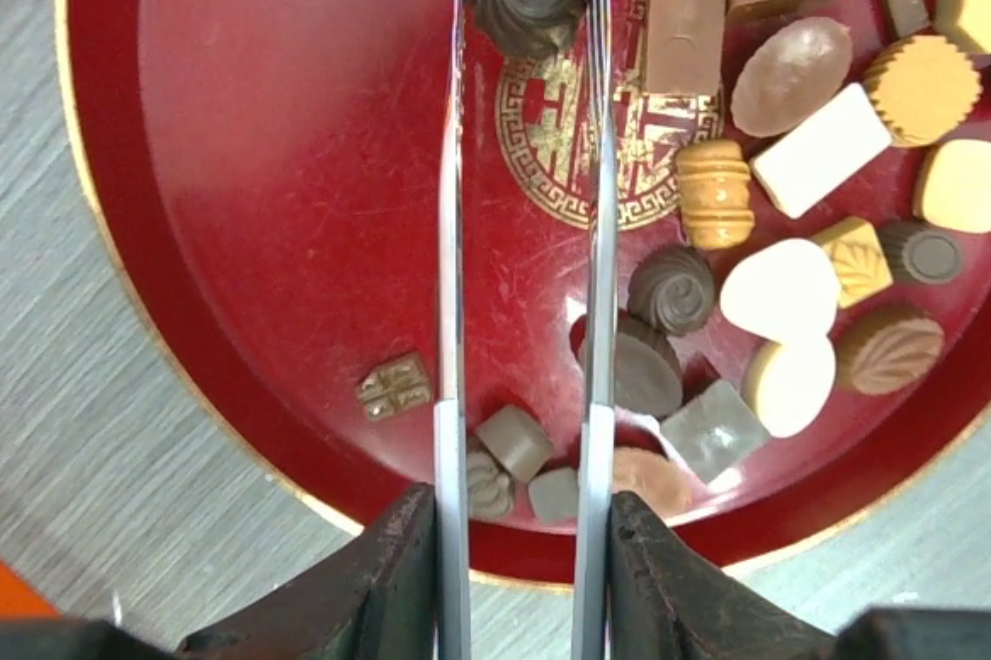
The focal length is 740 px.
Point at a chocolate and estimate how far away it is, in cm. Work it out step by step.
Pixel: (798, 67)
Edge pixels: (765, 44), (818, 109)
Span in the image = √((818 - 765)² + (109 - 44)²) = 84 px
True span ≈ 2.4 cm
Depth = focal length × true span / span in the image = 740 × 2.4 / 84 = 21.1 cm
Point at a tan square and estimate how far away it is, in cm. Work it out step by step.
Pixel: (973, 167)
Edge pixels: (955, 230), (978, 141)
Span in the image = √((978 - 955)² + (230 - 141)²) = 92 px
True span ≈ 2.7 cm
Depth = focal length × true span / span in the image = 740 × 2.7 / 92 = 21.7 cm
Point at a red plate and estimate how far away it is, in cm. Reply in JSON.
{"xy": [257, 104], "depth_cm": 22.1}
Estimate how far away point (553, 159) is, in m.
0.226
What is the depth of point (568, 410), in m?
0.249
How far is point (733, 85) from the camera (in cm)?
21.8
